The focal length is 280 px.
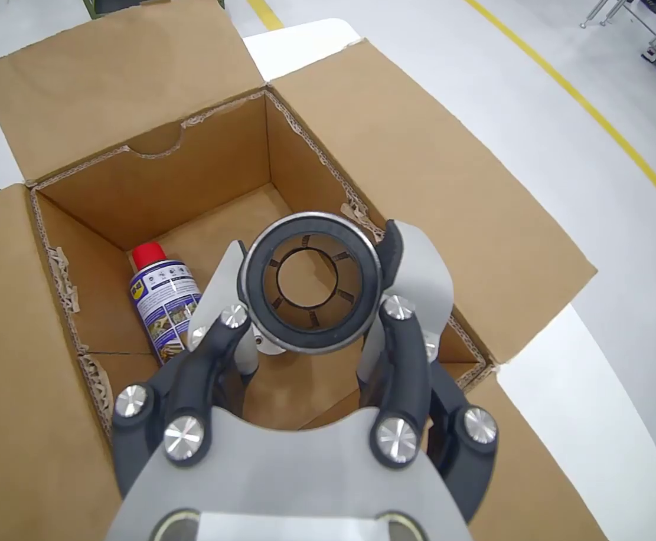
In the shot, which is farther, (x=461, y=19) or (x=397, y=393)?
(x=461, y=19)

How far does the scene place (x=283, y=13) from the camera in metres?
1.47

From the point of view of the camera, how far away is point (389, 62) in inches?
10.74

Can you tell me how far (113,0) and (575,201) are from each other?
2.35 meters

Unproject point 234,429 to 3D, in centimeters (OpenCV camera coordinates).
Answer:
(-2.1, 3.5, 6.3)

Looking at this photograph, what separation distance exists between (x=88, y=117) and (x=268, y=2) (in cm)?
197.1

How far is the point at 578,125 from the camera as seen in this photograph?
5.093 feet

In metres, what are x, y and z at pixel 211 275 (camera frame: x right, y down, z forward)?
(-0.150, 0.008, 0.343)

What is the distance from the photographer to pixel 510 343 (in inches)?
8.09

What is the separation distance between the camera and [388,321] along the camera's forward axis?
86 millimetres

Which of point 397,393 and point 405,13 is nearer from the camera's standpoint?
point 397,393

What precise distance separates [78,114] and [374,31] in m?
1.91

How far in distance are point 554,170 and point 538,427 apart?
1.52m

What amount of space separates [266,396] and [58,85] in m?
0.36

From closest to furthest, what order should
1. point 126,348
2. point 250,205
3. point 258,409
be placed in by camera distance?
point 126,348, point 258,409, point 250,205

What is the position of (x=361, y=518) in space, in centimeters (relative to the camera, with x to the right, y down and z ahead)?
(0.6, 4.4, 5.2)

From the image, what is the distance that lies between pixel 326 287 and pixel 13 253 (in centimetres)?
29.4

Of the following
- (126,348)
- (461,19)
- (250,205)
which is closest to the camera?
(126,348)

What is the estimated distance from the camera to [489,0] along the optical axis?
6.084 feet

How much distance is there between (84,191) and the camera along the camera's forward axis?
0.749 ft

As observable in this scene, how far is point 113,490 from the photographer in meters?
0.15

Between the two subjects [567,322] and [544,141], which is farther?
[544,141]

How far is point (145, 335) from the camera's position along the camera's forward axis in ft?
0.90
